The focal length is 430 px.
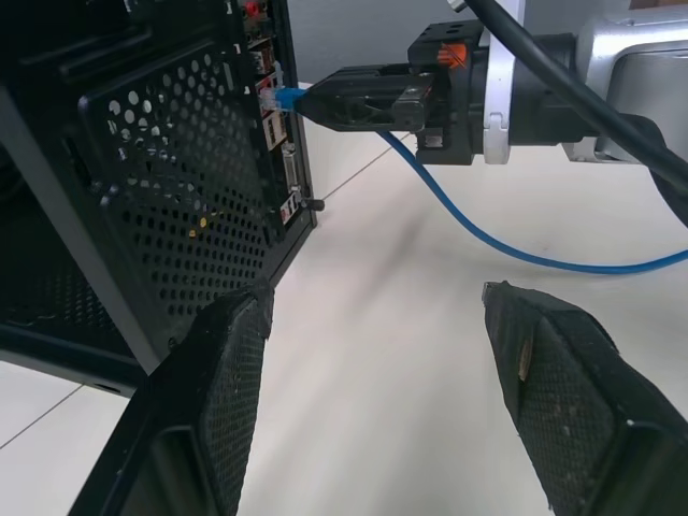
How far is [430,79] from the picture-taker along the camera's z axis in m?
0.178

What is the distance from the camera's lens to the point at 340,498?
0.189m

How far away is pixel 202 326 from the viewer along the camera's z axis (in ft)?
0.247

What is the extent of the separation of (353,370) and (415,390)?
3.7 cm

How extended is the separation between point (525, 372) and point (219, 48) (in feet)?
0.672

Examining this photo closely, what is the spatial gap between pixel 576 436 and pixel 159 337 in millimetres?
174

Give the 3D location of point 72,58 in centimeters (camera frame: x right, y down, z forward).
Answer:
(-9.0, -6.7, 13.6)

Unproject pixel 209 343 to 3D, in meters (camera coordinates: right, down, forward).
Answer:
(-0.023, 0.014, 0.071)

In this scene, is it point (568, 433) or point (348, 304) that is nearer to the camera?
point (568, 433)

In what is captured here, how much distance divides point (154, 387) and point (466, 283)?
0.811 feet

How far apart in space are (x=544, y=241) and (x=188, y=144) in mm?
247

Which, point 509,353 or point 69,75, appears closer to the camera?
point 509,353

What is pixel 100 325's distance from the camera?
0.269m

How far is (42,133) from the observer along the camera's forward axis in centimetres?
12.8

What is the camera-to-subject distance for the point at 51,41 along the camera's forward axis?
0.129 m

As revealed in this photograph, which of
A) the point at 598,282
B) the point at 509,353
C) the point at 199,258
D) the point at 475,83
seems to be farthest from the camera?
the point at 598,282

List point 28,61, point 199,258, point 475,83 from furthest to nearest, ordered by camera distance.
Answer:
point 199,258 → point 475,83 → point 28,61

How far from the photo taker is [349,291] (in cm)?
29.0

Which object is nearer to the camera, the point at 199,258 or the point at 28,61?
the point at 28,61

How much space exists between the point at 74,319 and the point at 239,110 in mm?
178

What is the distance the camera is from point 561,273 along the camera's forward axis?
28.1 cm

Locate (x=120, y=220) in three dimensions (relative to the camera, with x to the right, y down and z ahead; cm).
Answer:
(-8.6, -1.5, 16.1)

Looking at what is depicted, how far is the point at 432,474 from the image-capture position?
0.634ft
